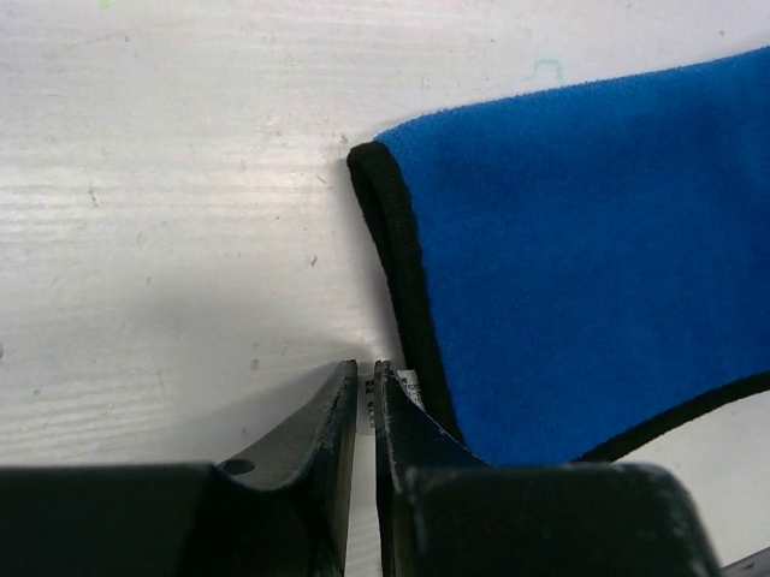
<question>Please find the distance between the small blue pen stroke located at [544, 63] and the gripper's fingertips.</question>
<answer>About 12.9 centimeters</answer>
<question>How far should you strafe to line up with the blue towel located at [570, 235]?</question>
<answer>Right: 7.2 centimeters</answer>
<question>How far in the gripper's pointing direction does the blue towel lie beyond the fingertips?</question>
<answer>About 4.6 centimeters</answer>
